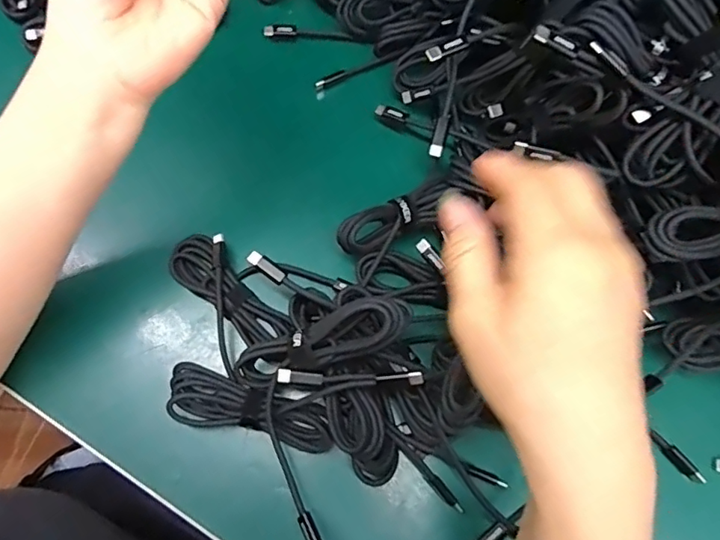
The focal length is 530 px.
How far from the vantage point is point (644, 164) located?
12.18 inches

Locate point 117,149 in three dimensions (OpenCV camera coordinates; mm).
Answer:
(-126, -63, 266)

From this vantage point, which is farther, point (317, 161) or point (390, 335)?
point (317, 161)

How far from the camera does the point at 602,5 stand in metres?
0.314

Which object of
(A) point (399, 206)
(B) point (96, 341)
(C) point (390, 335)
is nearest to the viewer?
(C) point (390, 335)

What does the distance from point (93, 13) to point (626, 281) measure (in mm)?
250

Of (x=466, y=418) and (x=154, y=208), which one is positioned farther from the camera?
(x=154, y=208)

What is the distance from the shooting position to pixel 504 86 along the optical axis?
0.376 metres

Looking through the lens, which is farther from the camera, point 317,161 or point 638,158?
point 317,161

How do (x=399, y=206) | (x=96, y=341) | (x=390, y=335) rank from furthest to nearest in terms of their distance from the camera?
(x=96, y=341)
(x=399, y=206)
(x=390, y=335)

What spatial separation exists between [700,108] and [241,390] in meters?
0.304

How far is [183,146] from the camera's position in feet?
1.419

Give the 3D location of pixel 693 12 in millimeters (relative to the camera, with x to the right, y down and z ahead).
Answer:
(186, -144, 307)

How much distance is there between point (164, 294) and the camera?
1.392ft

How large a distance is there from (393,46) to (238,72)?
0.127 metres

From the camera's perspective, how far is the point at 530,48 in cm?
35.3

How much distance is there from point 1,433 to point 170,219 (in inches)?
18.71

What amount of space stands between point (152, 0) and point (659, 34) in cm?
29.6

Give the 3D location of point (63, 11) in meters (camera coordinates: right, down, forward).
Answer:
(-0.136, -0.118, 0.233)

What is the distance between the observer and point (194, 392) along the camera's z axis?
329 mm

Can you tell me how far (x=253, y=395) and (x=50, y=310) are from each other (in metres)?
0.199

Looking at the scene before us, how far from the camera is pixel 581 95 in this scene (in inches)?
13.31

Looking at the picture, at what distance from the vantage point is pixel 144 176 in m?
0.427
